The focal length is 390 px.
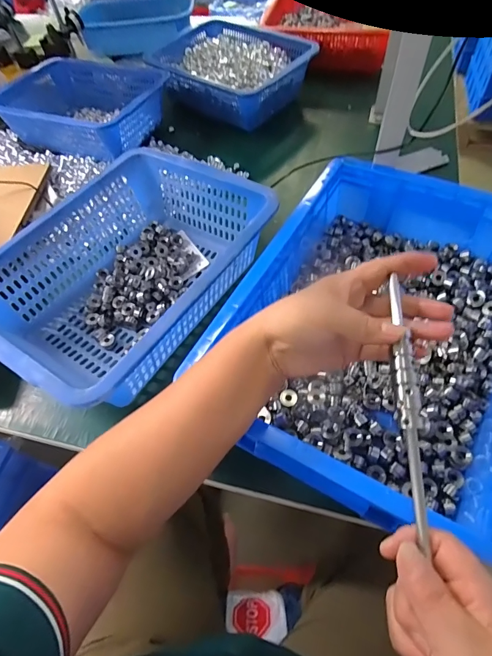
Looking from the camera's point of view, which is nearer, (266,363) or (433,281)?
(266,363)

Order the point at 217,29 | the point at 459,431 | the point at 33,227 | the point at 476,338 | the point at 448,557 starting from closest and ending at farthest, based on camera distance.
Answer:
the point at 448,557 → the point at 459,431 → the point at 476,338 → the point at 33,227 → the point at 217,29

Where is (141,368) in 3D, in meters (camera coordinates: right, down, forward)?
(-0.118, 0.045, 0.436)

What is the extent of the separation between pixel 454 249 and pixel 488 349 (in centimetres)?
16.1

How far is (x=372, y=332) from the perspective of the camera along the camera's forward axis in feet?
0.966

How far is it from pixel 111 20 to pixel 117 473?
3.408ft

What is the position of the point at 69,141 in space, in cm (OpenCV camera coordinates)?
(-35.5, -37.4, 77.6)

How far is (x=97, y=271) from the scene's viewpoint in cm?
59.6

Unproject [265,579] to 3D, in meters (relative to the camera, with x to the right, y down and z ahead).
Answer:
(0.042, 0.550, 0.844)

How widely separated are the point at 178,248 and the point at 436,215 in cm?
38.0

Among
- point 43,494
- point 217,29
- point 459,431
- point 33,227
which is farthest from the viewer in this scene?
point 217,29

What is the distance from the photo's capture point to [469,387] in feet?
1.381

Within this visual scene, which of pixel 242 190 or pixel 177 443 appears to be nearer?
pixel 177 443

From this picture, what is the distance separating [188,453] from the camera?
0.986ft

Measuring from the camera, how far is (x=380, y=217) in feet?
1.883

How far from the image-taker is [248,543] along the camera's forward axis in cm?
101.3

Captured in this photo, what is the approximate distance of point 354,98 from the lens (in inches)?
32.62

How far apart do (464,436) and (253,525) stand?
0.768 metres

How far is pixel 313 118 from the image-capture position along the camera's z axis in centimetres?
81.8

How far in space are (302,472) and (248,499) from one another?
75.3cm

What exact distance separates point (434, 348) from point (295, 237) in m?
0.215

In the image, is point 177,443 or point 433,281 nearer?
point 177,443

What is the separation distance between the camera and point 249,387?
12.19 inches
